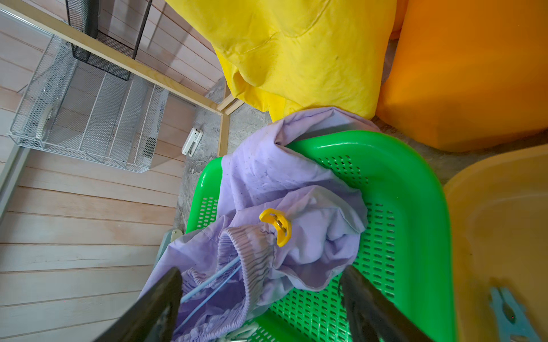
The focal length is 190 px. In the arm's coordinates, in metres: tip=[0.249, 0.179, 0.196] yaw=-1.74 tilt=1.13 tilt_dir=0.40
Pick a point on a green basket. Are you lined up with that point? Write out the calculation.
Green basket: at (404, 255)
Going straight down, the gripper lands at: (264, 277)
Error right in the image ≈ 0.017 m
Error up in the image ≈ 0.010 m
Image right, in the arm's axes = (cos(yaw), sin(yaw)) = (cos(-1.74), sin(-1.74)) = (-0.168, -0.986)
Image up, in the arm's axes = (-sin(yaw), cos(yaw)) = (0.986, -0.168)
Move = error right × image right + error up × image up = 0.017 × (-0.168, -0.986) + 0.010 × (0.986, -0.168) = (0.007, -0.018) m
Target = tip + move = (0.249, 0.179) + (0.007, -0.018) = (0.256, 0.161) m
Distance to move = √(0.007² + (-0.018)²) = 0.019 m
Lined up (within 0.02 m)? 0.019 < 0.02, so yes
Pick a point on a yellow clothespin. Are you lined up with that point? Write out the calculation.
Yellow clothespin: at (273, 216)
Going straight down, the gripper lands at: (264, 277)
Error right in the image ≈ -0.051 m, after correcting for the viewing angle (in raw pixels, the point is right of the landing spot)
Error up in the image ≈ 0.041 m
Image right, in the arm's axes = (cos(yaw), sin(yaw)) = (cos(-1.74), sin(-1.74)) = (-0.168, -0.986)
Image up, in the arm's axes = (-sin(yaw), cos(yaw)) = (0.986, -0.168)
Move = error right × image right + error up × image up = -0.051 × (-0.168, -0.986) + 0.041 × (0.986, -0.168) = (0.049, 0.043) m
Target = tip + move = (0.249, 0.179) + (0.049, 0.043) = (0.298, 0.222) m
Distance to move = √(0.049² + 0.043²) = 0.065 m
Lined up (within 0.02 m)? 0.065 ≥ 0.02, so no
